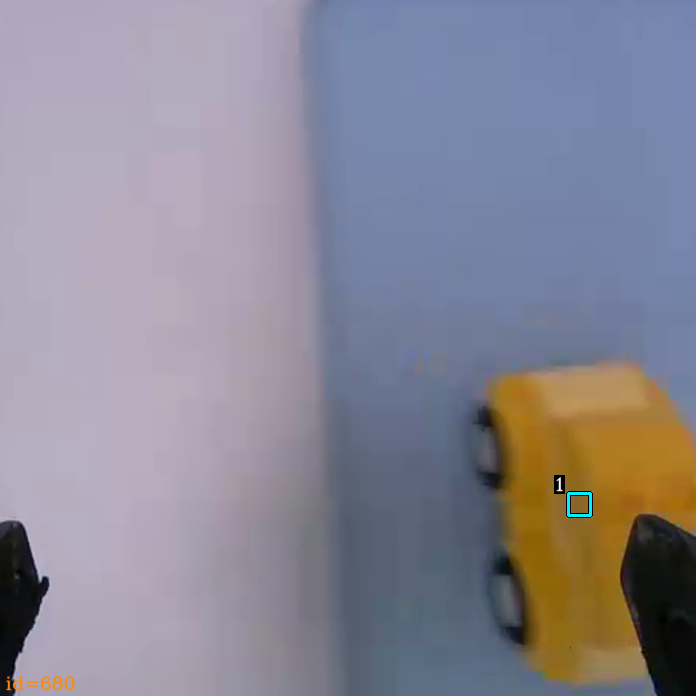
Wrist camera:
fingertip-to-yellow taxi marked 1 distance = 0.100 m
